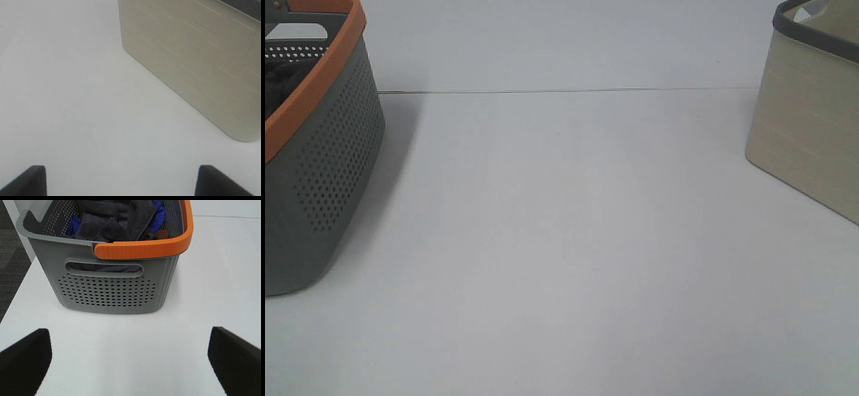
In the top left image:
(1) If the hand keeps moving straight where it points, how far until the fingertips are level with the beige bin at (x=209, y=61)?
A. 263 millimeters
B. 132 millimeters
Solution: A
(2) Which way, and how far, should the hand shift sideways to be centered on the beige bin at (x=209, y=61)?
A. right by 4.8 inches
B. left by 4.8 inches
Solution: A
